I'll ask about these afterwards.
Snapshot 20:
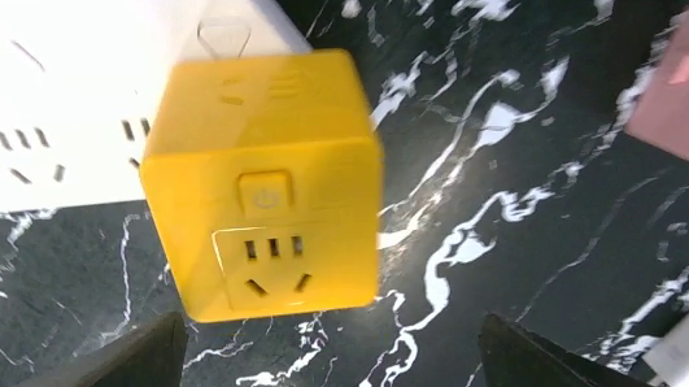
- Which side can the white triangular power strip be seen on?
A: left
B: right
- A: left
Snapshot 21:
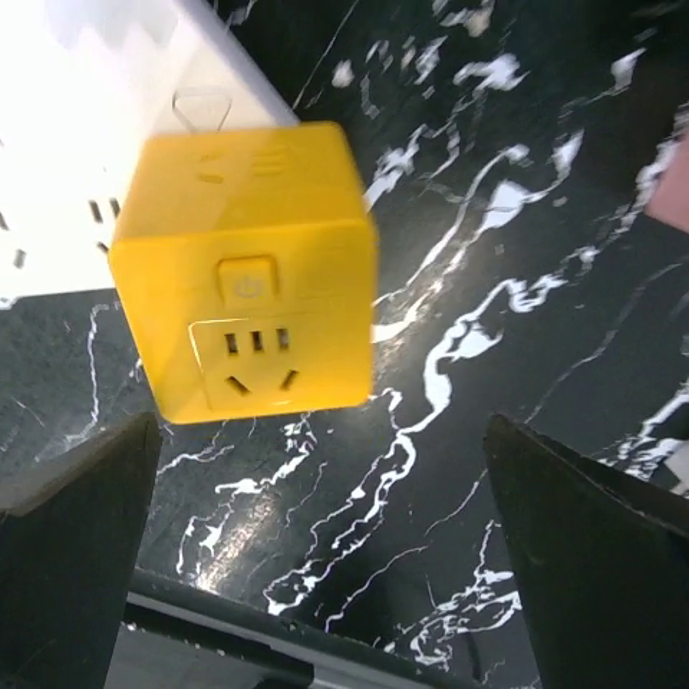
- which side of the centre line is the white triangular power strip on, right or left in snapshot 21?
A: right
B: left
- B: left
